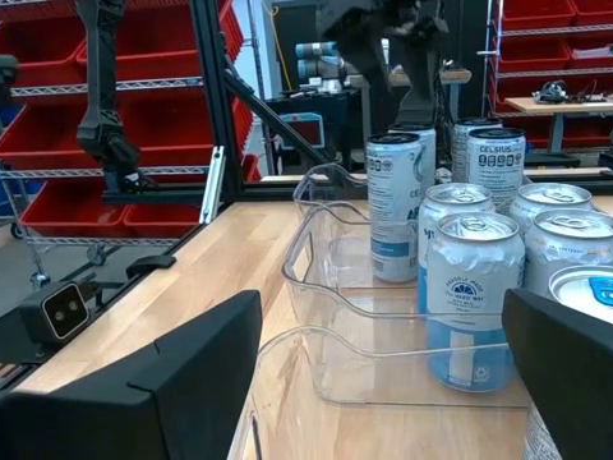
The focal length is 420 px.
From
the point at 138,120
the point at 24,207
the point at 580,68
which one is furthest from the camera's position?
the point at 580,68

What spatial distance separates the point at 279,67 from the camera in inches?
142.04

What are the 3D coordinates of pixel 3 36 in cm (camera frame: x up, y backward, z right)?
(81.4, -185.9, -126.7)

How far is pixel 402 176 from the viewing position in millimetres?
411

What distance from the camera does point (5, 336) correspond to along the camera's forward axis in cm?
44.8

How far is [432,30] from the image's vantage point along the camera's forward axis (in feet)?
1.53

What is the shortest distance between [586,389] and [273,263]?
0.48 m

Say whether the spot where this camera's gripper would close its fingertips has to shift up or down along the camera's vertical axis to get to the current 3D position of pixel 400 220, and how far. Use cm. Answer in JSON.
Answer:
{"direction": "up", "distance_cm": 2.9}

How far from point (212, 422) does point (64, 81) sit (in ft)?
6.67

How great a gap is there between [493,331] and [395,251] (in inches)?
7.38

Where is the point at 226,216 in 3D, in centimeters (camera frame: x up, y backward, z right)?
(2.3, -72.7, -13.4)

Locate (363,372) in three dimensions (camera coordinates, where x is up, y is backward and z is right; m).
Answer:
(-0.112, -0.322, 0.045)

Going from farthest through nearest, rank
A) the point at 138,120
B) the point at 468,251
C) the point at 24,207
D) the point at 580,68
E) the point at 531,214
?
the point at 580,68
the point at 24,207
the point at 138,120
the point at 531,214
the point at 468,251

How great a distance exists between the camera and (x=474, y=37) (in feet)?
11.05

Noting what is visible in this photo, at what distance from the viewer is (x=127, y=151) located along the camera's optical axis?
0.86 m

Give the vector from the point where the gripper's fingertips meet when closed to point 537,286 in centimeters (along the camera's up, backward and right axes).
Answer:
(-1.9, -15.4, 13.3)

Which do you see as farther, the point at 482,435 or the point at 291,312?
the point at 291,312

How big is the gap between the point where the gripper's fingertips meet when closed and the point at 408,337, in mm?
213

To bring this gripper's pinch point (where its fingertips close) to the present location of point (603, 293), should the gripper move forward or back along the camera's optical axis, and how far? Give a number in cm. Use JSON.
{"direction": "forward", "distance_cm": 5.8}

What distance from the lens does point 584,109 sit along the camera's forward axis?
2.39 meters

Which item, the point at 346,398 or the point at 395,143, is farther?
the point at 395,143

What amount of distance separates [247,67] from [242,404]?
119.10 inches

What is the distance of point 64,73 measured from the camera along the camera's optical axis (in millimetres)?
1741

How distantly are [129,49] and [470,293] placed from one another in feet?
7.06

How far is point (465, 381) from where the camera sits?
28.1 cm

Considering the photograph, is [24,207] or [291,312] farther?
[24,207]

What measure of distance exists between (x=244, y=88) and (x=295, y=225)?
0.28 m
